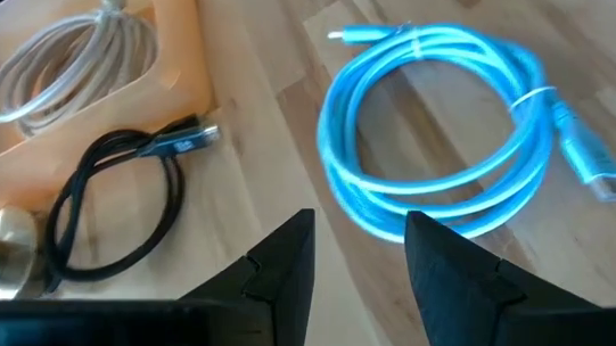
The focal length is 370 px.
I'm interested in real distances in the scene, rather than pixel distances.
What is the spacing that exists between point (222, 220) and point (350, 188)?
10.0cm

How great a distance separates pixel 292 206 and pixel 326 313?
0.070 m

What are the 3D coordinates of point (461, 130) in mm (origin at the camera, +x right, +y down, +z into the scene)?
(92, -26, 215)

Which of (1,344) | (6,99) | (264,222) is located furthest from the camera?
(6,99)

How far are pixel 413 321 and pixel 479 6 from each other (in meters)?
0.206

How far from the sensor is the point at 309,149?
0.253 m

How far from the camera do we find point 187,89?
27.6 centimetres

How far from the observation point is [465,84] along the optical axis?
224mm

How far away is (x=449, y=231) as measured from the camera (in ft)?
0.289

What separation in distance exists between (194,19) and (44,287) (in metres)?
0.255

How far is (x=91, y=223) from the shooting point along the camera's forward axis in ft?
1.024

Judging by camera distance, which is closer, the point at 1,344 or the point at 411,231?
the point at 1,344

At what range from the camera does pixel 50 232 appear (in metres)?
0.273

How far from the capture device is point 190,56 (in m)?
0.290

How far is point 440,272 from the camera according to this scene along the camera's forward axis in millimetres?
79

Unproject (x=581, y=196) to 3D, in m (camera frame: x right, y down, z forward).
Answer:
(0.140, 0.012, 0.178)

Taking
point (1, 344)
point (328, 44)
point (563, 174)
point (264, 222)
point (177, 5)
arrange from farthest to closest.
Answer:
point (177, 5) → point (328, 44) → point (264, 222) → point (563, 174) → point (1, 344)

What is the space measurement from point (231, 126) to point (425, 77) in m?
0.148

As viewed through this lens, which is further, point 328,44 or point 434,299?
point 328,44

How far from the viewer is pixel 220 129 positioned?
29.3 centimetres

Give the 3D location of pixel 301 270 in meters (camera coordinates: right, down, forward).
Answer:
(-0.001, 0.021, 0.079)

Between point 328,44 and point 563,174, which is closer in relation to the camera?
point 563,174

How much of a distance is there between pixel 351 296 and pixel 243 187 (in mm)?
108
